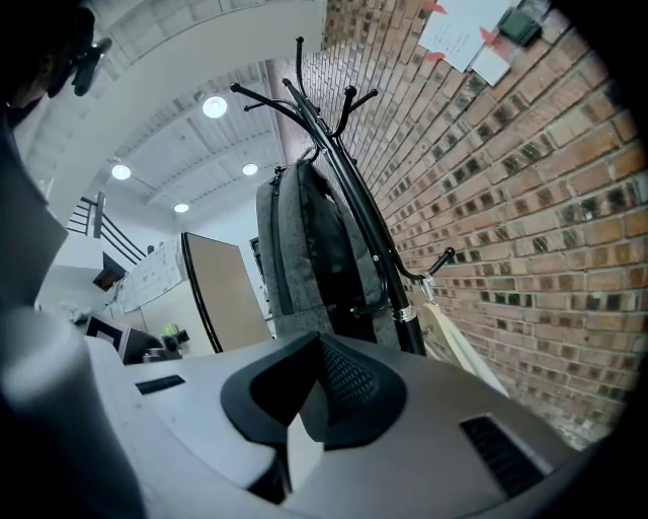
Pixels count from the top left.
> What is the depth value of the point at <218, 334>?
The point at <218, 334> lies at roughly 93.0 cm from the camera.
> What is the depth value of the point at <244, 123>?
The point at <244, 123> lies at roughly 304.8 cm from the camera.
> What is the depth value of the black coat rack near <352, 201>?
The black coat rack near <352, 201> lies at roughly 26.8 cm from the camera.
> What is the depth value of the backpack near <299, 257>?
The backpack near <299, 257> lies at roughly 16.1 cm from the camera.
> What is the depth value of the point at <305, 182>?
The point at <305, 182> lies at roughly 18.7 cm from the camera.
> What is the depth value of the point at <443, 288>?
The point at <443, 288> lies at roughly 65.7 cm from the camera.
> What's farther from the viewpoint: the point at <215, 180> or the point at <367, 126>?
In this photo, of the point at <215, 180> and the point at <367, 126>, the more distant one is the point at <215, 180>.
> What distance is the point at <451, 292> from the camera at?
The point at <451, 292> has a depth from the camera of 61.3 cm.
